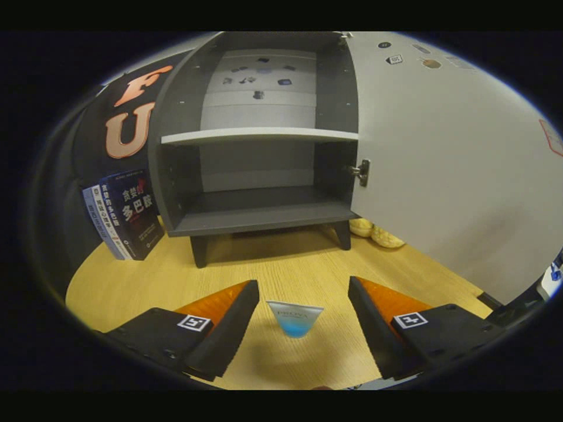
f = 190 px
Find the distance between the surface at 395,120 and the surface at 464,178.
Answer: The direct distance between the surface at 395,120 and the surface at 464,178 works out to 162 mm.
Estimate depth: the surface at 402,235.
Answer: Measured from the camera, the surface at 402,235 is 282 mm away.
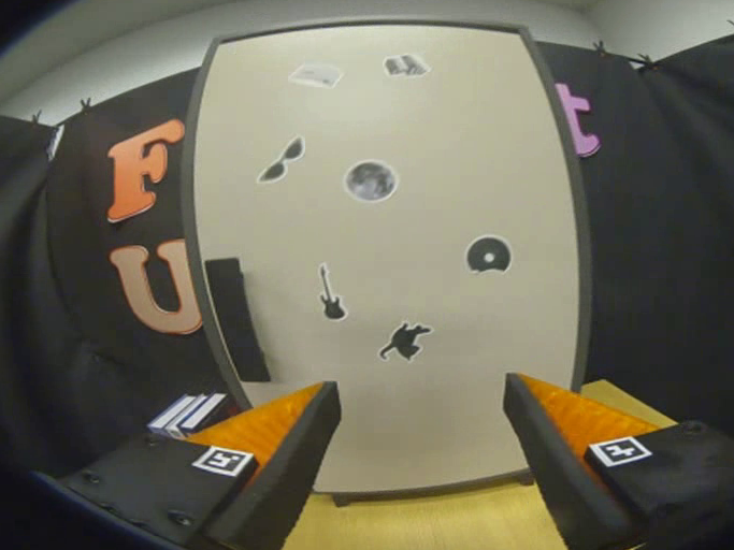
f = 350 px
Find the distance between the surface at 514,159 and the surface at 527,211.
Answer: The direct distance between the surface at 514,159 and the surface at 527,211 works out to 53 mm.
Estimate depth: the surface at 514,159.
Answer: Measured from the camera, the surface at 514,159 is 268 mm away.
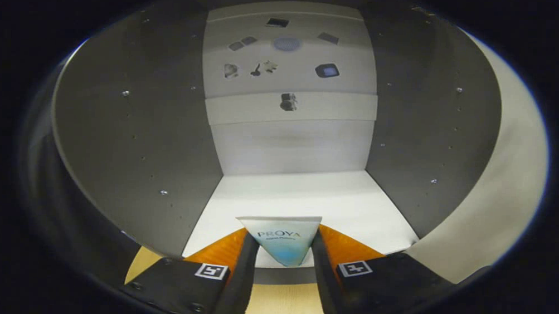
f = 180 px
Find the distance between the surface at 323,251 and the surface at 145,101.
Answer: The direct distance between the surface at 323,251 and the surface at 145,101 works out to 297 mm.
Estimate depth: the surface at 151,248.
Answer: Measured from the camera, the surface at 151,248 is 165 mm away.
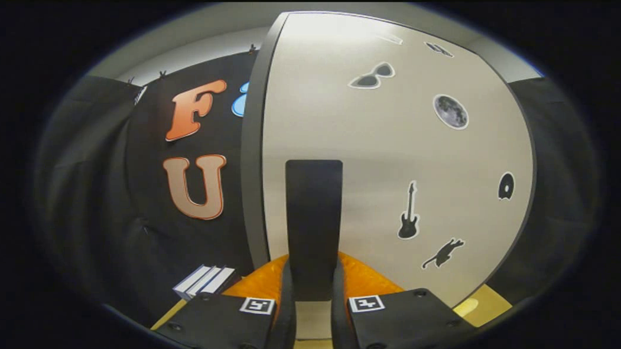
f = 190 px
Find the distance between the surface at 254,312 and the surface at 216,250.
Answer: The direct distance between the surface at 254,312 and the surface at 216,250 works out to 720 mm.
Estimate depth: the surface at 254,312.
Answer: Measured from the camera, the surface at 254,312 is 56 mm away.
